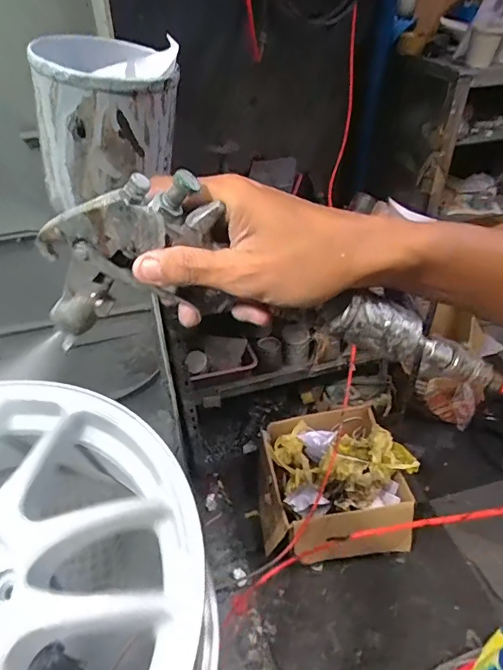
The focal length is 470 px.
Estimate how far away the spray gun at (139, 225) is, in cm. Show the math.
Edges: (30, 43), (413, 361)
Physical size ≈ 30.9 cm
Size in pixels = √((413 - 30)² + (361 - 43)²) = 498 px
Depth = focal length · physical size / size in pixels = 470 · 30.9 / 498 = 29.2 cm
